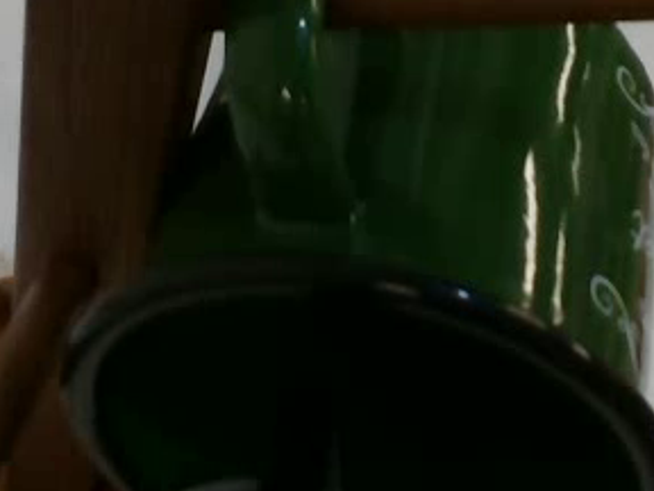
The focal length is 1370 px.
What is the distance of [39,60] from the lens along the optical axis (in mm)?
186

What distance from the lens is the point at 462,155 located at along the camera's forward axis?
7.24 inches

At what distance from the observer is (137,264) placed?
0.228 metres

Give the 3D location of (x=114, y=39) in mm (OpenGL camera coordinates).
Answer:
(-28, 27, -179)

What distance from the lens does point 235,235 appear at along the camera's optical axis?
18.3 centimetres

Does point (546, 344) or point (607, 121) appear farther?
point (607, 121)

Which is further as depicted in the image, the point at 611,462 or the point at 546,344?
the point at 611,462

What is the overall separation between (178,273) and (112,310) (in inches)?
0.53

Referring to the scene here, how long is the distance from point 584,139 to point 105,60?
0.223 ft

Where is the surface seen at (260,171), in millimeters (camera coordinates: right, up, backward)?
(-9, 10, -177)

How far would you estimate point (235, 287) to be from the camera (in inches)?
7.10

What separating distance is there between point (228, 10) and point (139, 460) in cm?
8.1

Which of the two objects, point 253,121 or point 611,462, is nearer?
point 253,121

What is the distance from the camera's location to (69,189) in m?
0.213

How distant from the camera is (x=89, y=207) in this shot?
21.6cm

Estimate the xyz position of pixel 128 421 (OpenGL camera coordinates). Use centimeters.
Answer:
(-3.1, -2.8, -21.9)

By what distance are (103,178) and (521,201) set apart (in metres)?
0.065

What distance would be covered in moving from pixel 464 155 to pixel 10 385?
0.254 ft

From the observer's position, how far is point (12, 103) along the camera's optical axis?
489 mm

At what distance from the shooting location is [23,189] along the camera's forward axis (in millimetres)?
217
